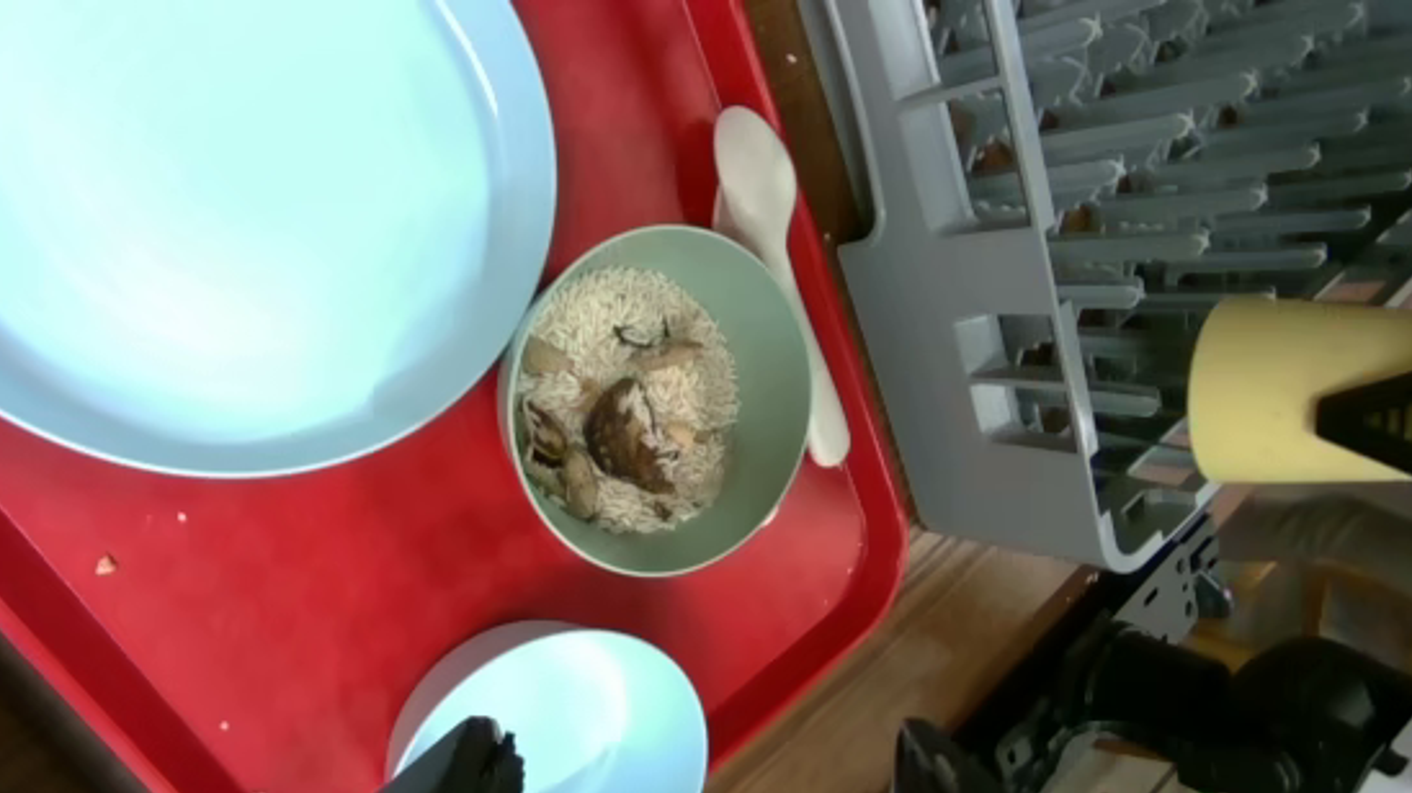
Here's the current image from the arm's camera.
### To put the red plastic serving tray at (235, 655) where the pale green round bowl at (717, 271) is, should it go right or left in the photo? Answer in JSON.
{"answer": "right"}

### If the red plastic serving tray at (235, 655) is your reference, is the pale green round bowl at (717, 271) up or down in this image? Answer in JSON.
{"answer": "up"}

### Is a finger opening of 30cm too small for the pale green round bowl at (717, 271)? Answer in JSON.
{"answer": false}

